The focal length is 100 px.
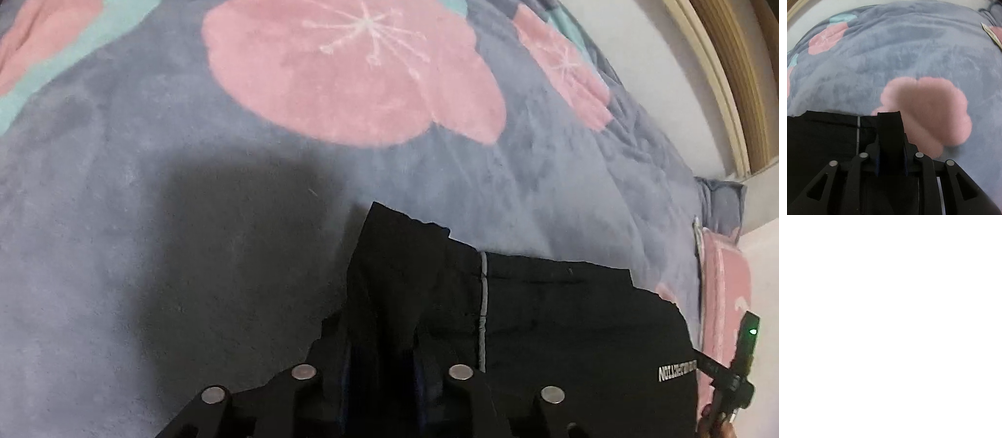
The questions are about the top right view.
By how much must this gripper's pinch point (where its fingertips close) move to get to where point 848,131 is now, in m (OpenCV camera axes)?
(-0.066, -0.005, 0.010)

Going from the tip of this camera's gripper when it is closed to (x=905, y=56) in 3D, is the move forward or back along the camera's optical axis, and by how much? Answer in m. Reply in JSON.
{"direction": "forward", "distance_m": 0.041}

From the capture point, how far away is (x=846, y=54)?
0.643ft

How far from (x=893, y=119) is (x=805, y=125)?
0.184m

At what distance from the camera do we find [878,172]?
0.063m

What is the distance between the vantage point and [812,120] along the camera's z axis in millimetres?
147

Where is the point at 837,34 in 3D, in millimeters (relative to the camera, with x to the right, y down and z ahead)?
(-178, -234, 226)

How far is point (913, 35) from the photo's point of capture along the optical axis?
0.179 metres

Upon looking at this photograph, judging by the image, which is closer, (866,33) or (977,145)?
(977,145)

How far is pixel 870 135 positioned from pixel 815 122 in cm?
11.6

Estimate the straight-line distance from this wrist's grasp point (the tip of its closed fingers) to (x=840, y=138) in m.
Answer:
0.081

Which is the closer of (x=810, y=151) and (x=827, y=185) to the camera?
(x=827, y=185)

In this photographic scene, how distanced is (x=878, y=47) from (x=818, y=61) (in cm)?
19.2

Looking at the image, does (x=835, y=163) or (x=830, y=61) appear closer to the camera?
(x=835, y=163)

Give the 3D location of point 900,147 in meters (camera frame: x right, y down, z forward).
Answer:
(0.006, 0.036, 0.087)

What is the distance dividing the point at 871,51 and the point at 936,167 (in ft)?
0.719

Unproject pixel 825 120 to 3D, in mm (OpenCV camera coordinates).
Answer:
(-120, 22, 146)

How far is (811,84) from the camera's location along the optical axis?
19.0 cm

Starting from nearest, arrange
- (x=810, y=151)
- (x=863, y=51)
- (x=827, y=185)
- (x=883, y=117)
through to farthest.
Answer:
(x=827, y=185) → (x=883, y=117) → (x=810, y=151) → (x=863, y=51)

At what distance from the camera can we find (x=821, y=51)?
22.7 cm

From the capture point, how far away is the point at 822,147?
131 mm

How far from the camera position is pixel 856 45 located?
19.9cm

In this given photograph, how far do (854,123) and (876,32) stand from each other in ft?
0.699

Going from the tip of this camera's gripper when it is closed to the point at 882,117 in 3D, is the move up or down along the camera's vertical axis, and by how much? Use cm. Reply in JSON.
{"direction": "up", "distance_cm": 3.1}

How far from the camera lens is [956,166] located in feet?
0.186

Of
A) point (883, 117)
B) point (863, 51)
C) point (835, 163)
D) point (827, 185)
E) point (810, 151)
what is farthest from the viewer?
point (863, 51)

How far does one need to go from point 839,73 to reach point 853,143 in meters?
0.143
